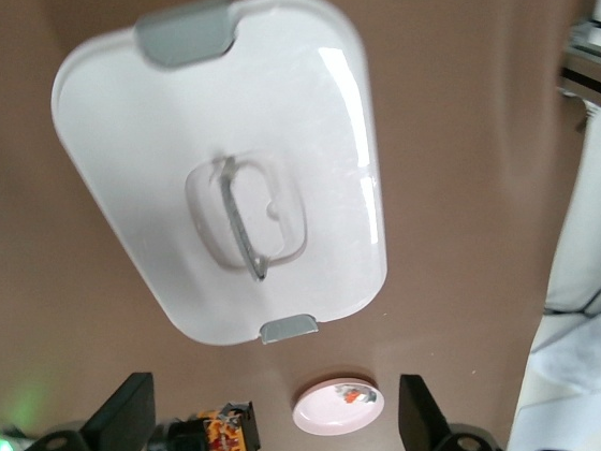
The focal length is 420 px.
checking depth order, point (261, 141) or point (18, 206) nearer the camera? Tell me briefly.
Point (261, 141) is the nearer one.
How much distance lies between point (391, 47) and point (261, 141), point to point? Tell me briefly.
Approximately 8.5 inches.
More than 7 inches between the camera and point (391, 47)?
yep
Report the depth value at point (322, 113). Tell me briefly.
Maybe 12.8 inches.
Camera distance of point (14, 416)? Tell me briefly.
The depth is 28.4 inches.
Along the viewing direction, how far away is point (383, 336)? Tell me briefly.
The camera is 28.6 inches from point (383, 336).
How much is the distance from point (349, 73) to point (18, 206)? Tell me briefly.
Somewhere around 16.9 inches.
